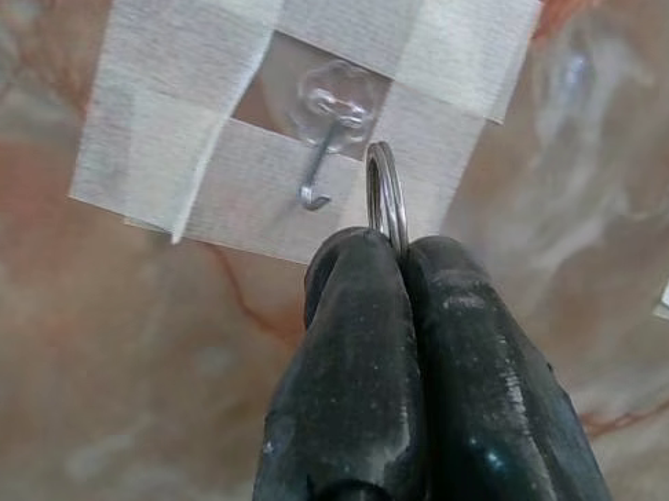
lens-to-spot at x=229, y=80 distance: 0.128 metres
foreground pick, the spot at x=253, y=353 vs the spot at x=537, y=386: the spot at x=537, y=386
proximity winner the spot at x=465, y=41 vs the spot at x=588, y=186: the spot at x=465, y=41
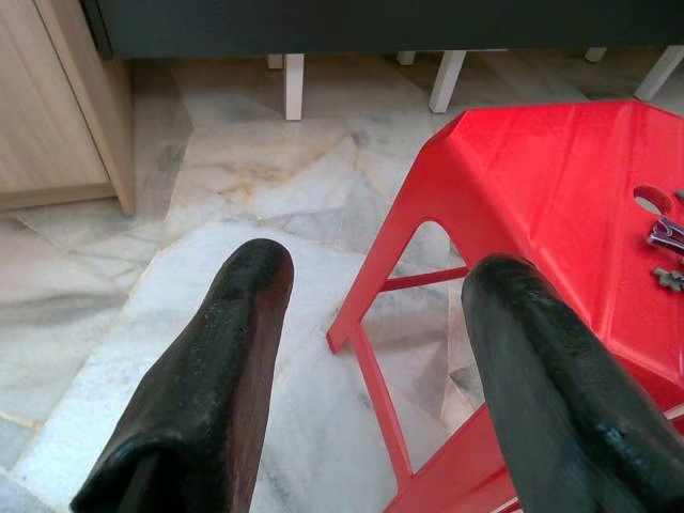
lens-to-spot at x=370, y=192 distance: 0.942 metres
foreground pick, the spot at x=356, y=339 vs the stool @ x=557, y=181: the stool @ x=557, y=181
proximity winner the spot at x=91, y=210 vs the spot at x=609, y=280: the spot at x=609, y=280
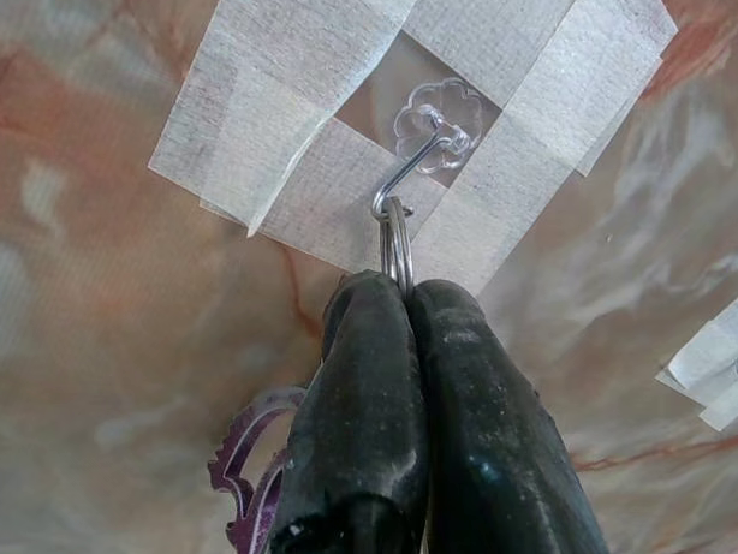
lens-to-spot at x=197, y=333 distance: 0.130 metres
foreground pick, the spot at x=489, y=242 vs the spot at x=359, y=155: the spot at x=359, y=155
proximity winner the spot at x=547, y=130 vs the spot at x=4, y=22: the spot at x=4, y=22
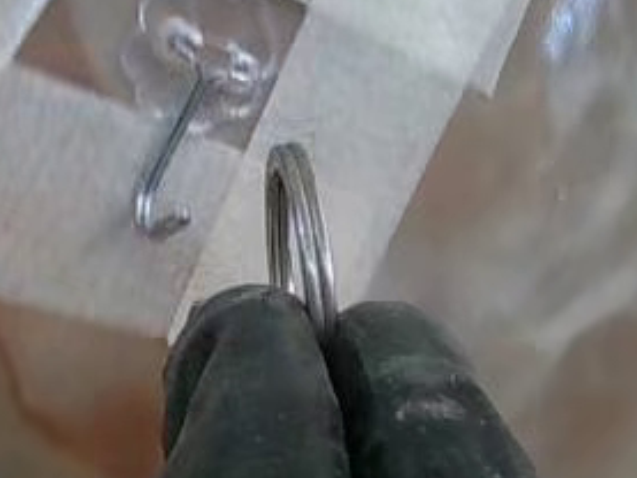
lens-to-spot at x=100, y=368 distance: 0.147 metres
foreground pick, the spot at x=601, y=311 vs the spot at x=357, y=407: the spot at x=357, y=407
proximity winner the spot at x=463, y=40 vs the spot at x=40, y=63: the spot at x=40, y=63
